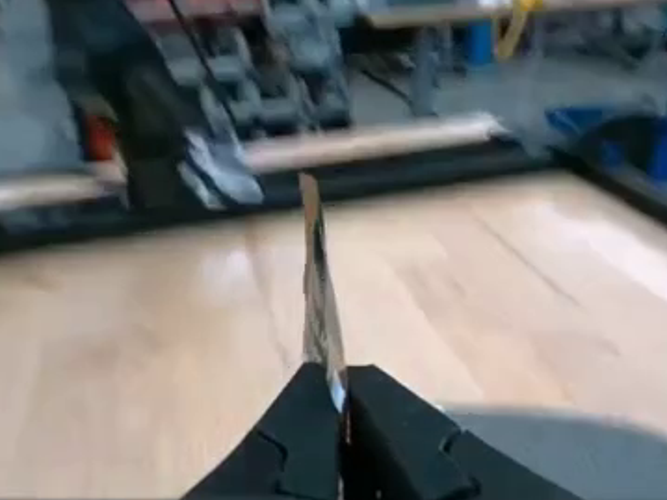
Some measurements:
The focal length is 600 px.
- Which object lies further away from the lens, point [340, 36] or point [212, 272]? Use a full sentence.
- Of point [340, 36] and point [212, 272], the one sitting further away is point [340, 36].
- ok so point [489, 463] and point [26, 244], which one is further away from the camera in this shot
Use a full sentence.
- Between point [489, 463] and point [26, 244], the one lying at greater depth is point [26, 244].
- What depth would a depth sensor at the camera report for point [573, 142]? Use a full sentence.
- Relative to the camera, point [573, 142] sits at a depth of 56.5 centimeters.
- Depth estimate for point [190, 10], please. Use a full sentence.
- Measured from the camera, point [190, 10] is 187.3 centimeters away.
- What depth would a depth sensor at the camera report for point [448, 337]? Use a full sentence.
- Relative to the camera, point [448, 337] sits at a depth of 35.6 centimeters.
